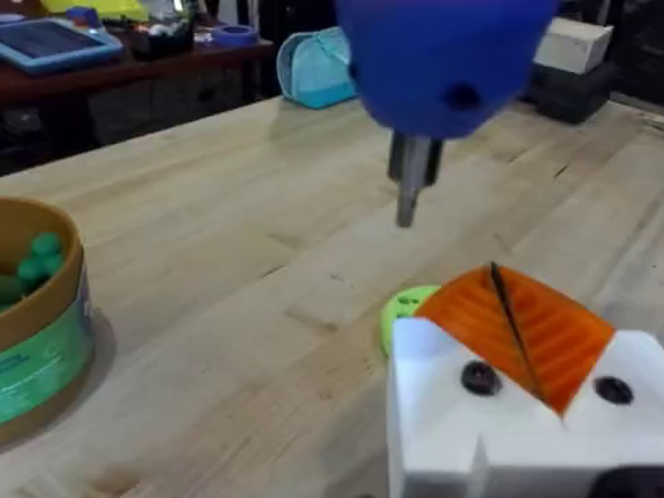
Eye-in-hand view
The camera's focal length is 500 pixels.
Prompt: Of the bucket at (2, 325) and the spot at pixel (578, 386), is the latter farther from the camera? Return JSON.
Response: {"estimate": false}

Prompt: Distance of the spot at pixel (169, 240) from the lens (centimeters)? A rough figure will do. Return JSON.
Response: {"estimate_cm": 47}

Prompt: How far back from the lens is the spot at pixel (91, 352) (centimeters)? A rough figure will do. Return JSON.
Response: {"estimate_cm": 34}

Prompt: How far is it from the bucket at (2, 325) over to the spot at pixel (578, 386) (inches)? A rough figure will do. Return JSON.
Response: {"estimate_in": 11}

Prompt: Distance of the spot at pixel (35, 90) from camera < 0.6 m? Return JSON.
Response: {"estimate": false}

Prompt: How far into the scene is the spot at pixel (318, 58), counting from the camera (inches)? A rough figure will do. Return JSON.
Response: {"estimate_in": 29}

